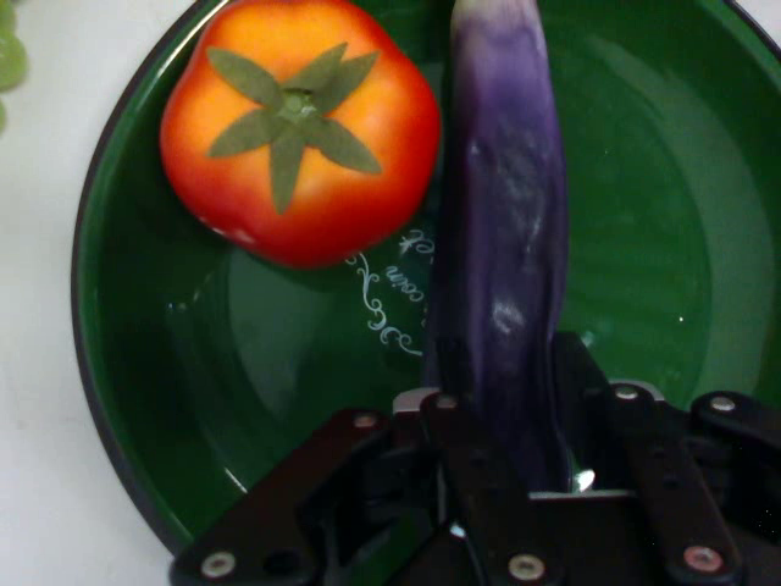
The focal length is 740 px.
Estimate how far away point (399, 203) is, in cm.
18.7
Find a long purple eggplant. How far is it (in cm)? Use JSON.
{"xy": [500, 263], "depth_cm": 18.3}
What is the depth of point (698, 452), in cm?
14.5
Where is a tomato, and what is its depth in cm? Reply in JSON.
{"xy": [321, 176], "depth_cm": 17.7}
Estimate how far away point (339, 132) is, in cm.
17.6
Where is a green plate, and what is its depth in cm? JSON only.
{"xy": [217, 354], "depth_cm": 22.8}
